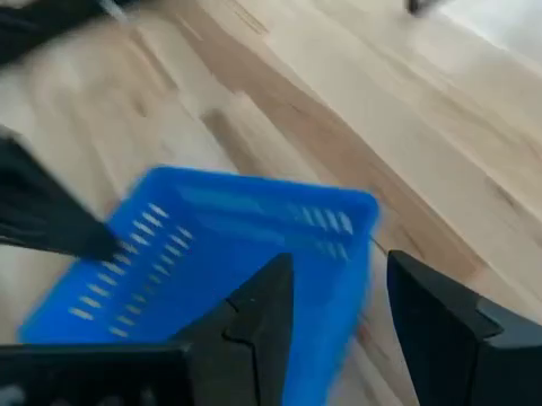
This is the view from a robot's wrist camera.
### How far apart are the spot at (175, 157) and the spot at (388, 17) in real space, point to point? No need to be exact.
About 22 cm

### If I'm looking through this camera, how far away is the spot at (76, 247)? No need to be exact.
About 18 cm

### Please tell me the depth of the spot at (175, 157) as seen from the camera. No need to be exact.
About 30 cm

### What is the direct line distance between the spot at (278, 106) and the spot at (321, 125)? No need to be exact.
About 4 cm

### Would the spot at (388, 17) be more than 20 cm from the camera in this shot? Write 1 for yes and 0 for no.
1

